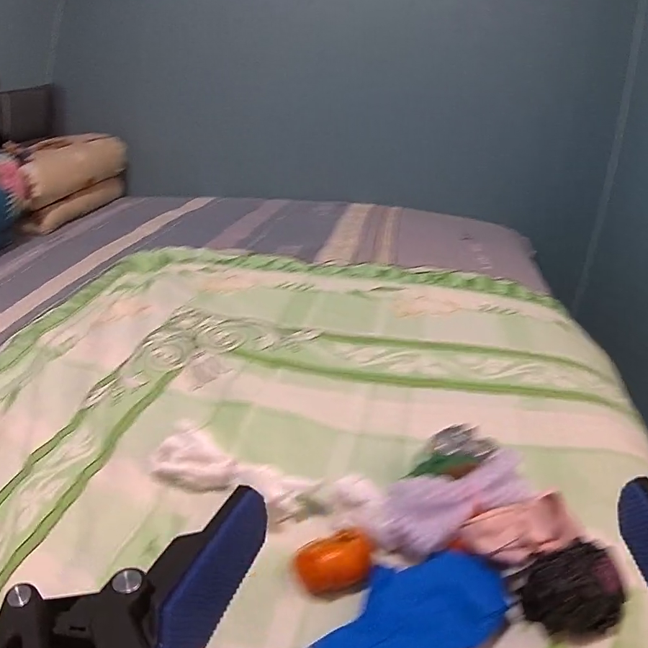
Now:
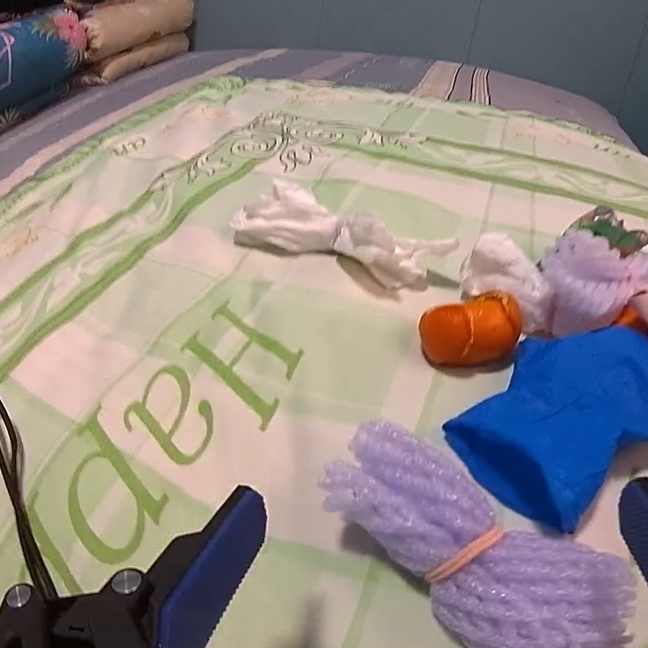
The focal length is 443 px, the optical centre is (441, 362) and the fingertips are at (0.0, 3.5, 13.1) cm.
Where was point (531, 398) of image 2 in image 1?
[366, 629]
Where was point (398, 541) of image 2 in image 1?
out of view
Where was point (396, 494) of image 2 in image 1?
out of view
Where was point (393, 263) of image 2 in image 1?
[274, 503]
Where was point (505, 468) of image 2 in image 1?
out of view
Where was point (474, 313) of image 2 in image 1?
[333, 554]
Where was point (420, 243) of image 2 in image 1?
[296, 483]
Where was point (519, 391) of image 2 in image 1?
[357, 624]
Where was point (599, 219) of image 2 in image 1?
[439, 450]
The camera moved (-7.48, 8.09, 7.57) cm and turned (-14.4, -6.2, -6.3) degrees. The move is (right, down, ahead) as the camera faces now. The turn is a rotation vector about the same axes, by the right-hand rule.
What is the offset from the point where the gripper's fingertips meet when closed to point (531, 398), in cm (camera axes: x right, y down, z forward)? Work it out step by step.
Match in image 1: (366, 629)
Lens distortion: too large to triangulate
Estimated depth ≈ 19.7 cm
Right of the camera = (x - centre x) · depth / focal length = (531 - 441) · 19.7 / 443 = 4.0 cm
Down from the camera = (y - centre y) · depth / focal length = (398 - 362) · 19.7 / 443 = 1.6 cm
Offset = (right, down, depth) - fingertips = (4.0, 1.6, 19.7) - (0.0, 3.5, 13.1) = (4.0, -1.9, 6.6) cm
Would closing now pinch that exact spot? no
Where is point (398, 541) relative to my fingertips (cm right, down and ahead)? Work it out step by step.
Match in image 1: out of view, so can't triangulate
Estimated depth ≈ 13.9 cm
Right of the camera ≈ -1.4 cm
Down from the camera ≈ 6.0 cm
Offset = (right, down, depth) - fingertips = (-1.4, 6.0, 13.9) - (0.0, 3.5, 13.1) = (-1.4, 2.5, 0.8) cm
Would closing now pinch that exact spot? no
